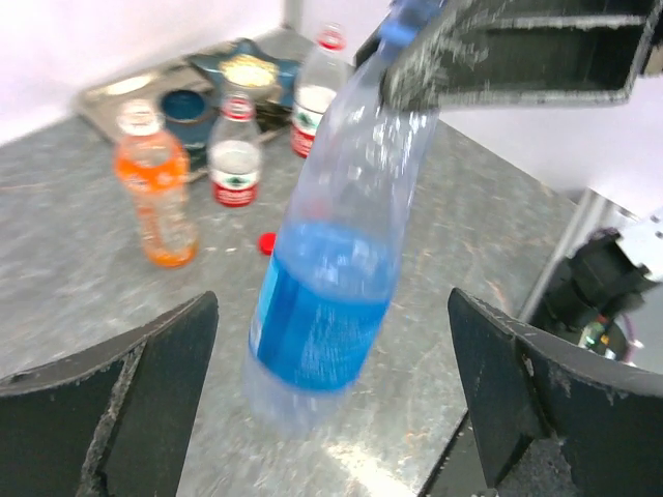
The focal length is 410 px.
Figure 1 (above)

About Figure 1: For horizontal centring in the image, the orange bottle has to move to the right.
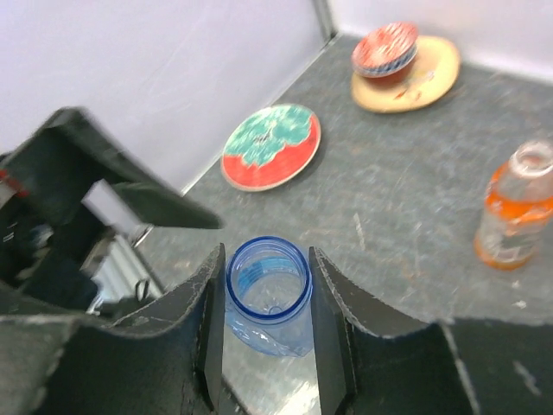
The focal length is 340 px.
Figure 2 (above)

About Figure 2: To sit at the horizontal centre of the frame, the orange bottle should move left.
